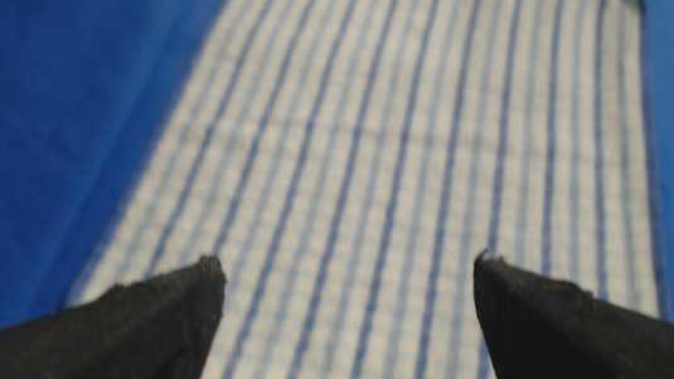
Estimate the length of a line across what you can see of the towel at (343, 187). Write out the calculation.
Real size ≈ 28.1 cm
Endpoints: (140, 174), (652, 209)
Apparent size = √((652 − 140)² + (209 − 174)²) = 513 px
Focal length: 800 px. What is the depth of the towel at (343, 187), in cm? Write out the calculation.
Depth = focal length × real size ÷ apparent size = 800 × 28.1 ÷ 513 = 43.8 cm
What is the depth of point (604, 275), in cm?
40.6
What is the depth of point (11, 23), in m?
0.52
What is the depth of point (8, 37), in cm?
50.7
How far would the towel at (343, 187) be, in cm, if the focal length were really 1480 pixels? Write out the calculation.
Depth = focal length × real size ÷ apparent size = 1480 × 28.1 ÷ 513 = 81.1 cm
